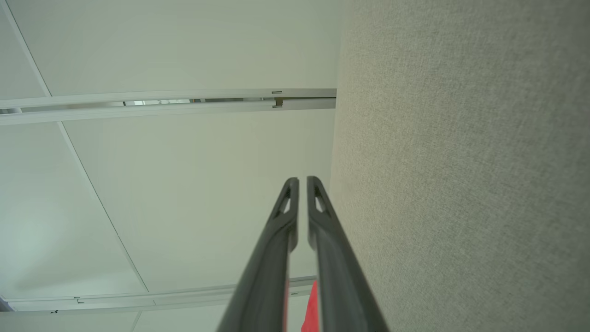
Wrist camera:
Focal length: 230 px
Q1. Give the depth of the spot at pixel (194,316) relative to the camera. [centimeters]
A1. 132.5 centimeters

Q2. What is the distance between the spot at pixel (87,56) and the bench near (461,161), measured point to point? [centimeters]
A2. 102.6 centimeters

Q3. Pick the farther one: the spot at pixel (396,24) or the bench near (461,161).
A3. the spot at pixel (396,24)

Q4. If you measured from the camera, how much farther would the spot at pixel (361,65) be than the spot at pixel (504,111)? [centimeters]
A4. 18.4 centimeters

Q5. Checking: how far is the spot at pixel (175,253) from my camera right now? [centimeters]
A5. 116.5 centimeters

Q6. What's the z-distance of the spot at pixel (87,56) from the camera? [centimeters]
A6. 70.8 centimeters

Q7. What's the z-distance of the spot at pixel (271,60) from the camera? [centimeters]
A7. 75.1 centimeters

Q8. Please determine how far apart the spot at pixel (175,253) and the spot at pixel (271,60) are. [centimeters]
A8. 105.2 centimeters

